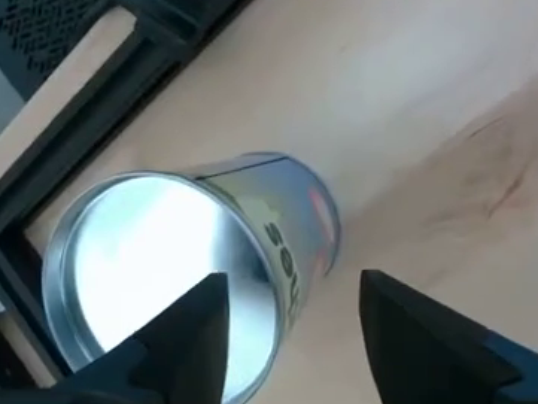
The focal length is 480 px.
Measured only along the gripper's pointing direction, how far away from the fingertips is the silver-topped can seen at (167, 272)? Measure in millimetres. Just the number.
=> 17
What direction, left or right, puts the gripper in line with the silver-topped can seen at (167, 272)?
=> left
